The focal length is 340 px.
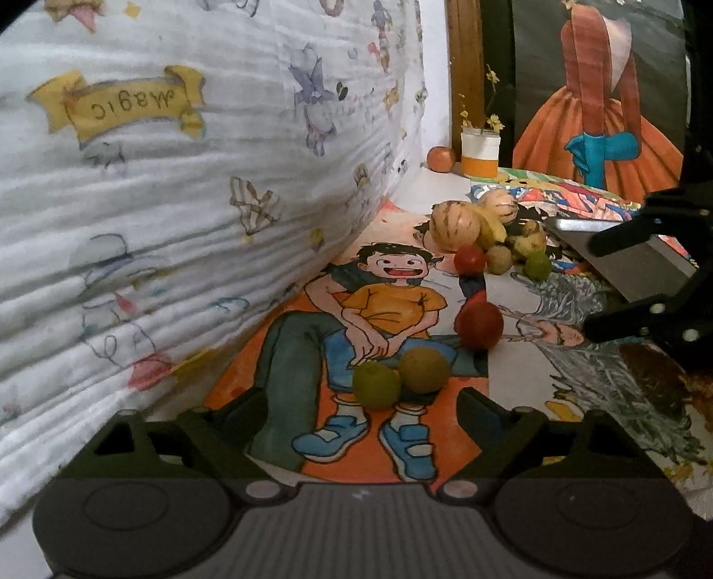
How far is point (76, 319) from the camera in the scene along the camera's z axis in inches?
3.26

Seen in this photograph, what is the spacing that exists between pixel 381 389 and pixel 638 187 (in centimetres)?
108.2

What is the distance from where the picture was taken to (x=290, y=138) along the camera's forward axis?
0.169m

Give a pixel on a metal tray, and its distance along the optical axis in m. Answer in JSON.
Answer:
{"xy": [631, 263], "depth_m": 0.309}

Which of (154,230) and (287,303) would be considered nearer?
(154,230)

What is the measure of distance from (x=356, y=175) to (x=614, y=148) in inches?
36.91

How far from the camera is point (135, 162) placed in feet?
0.295

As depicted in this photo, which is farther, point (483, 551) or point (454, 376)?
point (454, 376)

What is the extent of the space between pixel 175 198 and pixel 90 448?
0.092 metres

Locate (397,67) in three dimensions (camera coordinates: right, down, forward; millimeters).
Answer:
(46, -260, 330)

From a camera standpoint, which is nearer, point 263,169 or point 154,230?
point 154,230

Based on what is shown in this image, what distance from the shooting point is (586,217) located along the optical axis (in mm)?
429

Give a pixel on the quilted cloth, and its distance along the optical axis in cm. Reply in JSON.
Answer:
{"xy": [186, 186], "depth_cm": 11.5}

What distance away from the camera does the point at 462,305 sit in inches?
9.88

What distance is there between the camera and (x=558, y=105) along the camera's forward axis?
71.9cm

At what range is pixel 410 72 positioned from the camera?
1.397 feet

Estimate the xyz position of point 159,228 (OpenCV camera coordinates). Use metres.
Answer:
(-0.073, -0.024, 0.108)

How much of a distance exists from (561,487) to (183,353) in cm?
14.7

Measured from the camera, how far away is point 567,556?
3.1 cm
